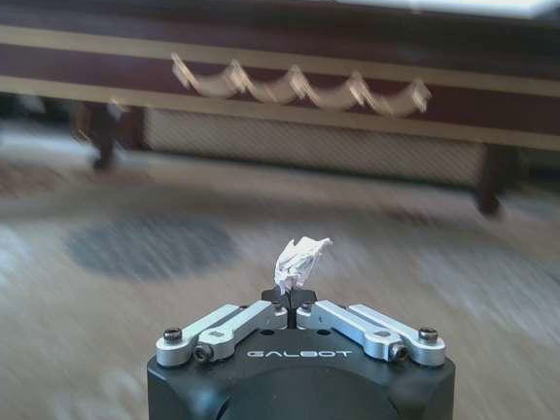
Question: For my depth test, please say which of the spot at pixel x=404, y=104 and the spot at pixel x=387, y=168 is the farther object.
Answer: the spot at pixel x=387, y=168

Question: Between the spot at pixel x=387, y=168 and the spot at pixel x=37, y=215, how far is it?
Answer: 147.8 centimeters

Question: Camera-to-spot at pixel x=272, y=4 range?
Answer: 63.1 centimeters

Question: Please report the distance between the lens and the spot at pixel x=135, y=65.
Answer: 69.9 centimeters

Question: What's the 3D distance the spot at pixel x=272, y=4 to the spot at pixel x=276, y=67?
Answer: 10.2 centimeters

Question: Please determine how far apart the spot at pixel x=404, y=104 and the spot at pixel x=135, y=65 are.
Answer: 50.1 centimeters

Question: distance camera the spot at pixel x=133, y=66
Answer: 70.0 centimeters

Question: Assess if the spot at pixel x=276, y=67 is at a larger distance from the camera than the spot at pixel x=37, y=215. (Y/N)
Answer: N

